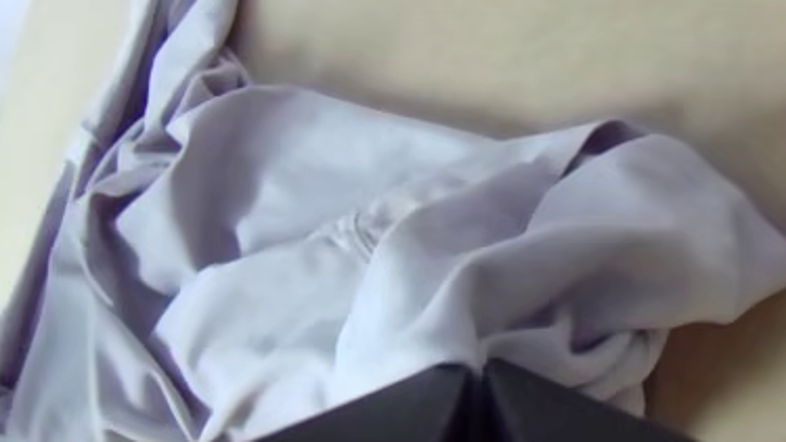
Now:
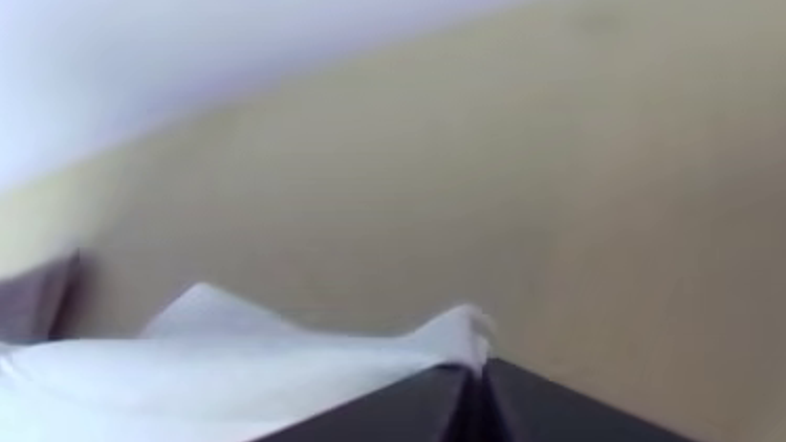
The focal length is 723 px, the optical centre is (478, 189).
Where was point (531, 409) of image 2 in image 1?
on the gripper
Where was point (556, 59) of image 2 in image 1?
out of view
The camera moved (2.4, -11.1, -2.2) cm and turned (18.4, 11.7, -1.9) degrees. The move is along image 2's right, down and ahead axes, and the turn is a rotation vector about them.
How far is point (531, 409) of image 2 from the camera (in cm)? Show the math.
Match in image 1: it moves with the camera, so can't triangulate
Depth ≈ 7.6 cm
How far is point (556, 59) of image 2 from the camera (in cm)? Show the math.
Match in image 1: out of view, so can't triangulate
Depth ≈ 44.0 cm
